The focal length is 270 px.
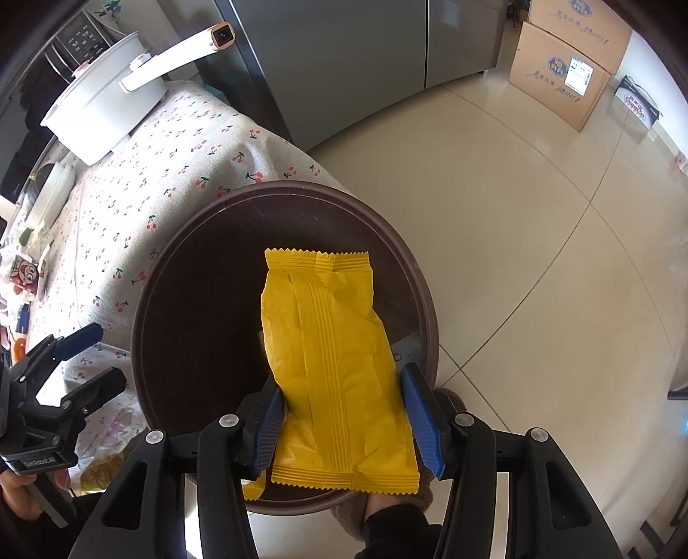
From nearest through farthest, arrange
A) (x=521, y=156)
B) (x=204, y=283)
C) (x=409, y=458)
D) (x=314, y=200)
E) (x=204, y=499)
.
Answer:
1. (x=204, y=499)
2. (x=409, y=458)
3. (x=314, y=200)
4. (x=204, y=283)
5. (x=521, y=156)

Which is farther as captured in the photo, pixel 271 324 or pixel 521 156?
pixel 521 156

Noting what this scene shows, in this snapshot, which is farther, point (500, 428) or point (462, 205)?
point (462, 205)

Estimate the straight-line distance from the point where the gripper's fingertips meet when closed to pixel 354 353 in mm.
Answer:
31

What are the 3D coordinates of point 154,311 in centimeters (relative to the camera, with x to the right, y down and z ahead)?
(-18.2, 0.9, 20.4)

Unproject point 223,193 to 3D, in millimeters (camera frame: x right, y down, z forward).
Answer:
(-113, -101, 212)

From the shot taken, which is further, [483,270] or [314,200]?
[483,270]

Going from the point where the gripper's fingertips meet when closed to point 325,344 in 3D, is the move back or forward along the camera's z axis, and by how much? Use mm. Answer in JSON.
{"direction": "back", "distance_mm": 29}

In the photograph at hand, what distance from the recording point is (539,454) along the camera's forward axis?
0.052 metres

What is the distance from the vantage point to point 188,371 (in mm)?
234

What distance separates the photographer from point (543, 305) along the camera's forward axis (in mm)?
412

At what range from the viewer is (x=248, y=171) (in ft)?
0.699

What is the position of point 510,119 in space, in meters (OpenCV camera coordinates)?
(0.478, -0.531, 0.518)

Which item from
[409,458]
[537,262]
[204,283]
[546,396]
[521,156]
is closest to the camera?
[409,458]

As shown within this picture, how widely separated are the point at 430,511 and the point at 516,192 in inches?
26.54

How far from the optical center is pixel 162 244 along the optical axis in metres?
0.196

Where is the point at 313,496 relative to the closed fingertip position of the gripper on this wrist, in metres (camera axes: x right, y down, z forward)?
(-0.023, 0.096, 0.016)

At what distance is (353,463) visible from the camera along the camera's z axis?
89 mm

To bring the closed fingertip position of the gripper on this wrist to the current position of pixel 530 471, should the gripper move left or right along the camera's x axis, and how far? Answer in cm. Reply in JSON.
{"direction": "right", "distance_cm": 5.0}

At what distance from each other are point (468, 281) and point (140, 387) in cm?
49.9

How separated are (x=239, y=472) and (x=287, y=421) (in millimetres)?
36

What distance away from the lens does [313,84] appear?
1.175ft

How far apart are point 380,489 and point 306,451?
34 mm

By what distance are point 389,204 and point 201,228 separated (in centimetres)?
38.0

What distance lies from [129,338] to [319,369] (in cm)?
26.2

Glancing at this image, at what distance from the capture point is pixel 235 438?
2.68 inches

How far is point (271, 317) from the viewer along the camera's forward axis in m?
0.103
